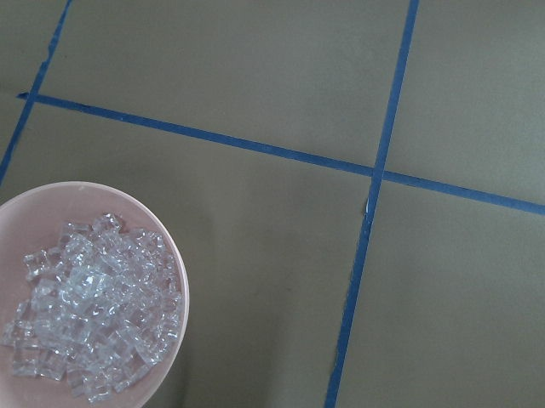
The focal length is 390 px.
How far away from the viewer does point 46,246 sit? ~38.7 centimeters.
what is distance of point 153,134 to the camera ~43.9 centimeters.
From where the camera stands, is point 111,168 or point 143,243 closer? Point 143,243.
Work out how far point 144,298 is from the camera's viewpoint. ~36.6 centimeters.
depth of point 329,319 ~38.9 centimeters.
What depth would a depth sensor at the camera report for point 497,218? ~40.1 centimeters.
